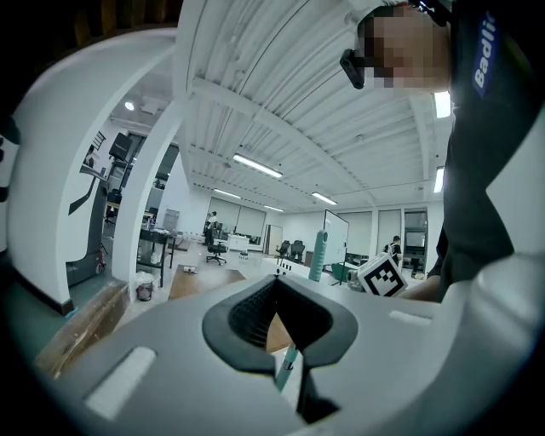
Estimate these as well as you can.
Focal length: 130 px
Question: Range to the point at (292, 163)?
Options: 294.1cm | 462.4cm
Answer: 294.1cm

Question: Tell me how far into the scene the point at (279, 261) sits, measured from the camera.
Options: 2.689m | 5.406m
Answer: 2.689m

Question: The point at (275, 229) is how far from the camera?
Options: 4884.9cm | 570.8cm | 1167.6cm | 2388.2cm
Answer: 570.8cm

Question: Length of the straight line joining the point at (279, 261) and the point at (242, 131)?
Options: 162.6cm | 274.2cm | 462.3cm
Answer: 274.2cm

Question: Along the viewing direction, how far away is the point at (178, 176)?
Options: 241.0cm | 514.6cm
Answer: 514.6cm

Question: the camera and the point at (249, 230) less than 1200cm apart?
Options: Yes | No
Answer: Yes

